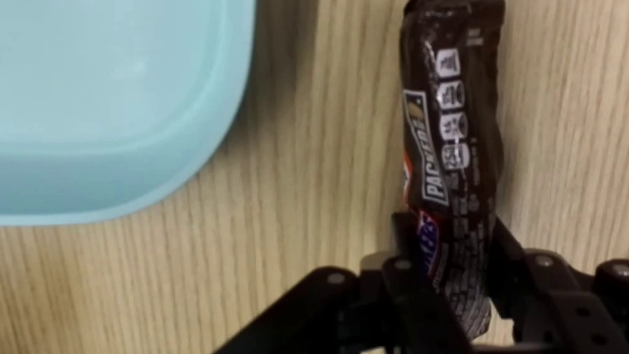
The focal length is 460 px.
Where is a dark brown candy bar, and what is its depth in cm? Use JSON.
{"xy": [454, 9], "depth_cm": 11.9}
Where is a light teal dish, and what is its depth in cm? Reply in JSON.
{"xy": [102, 53], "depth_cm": 15.5}
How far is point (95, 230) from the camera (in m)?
0.178
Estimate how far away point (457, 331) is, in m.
0.090
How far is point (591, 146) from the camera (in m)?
0.169
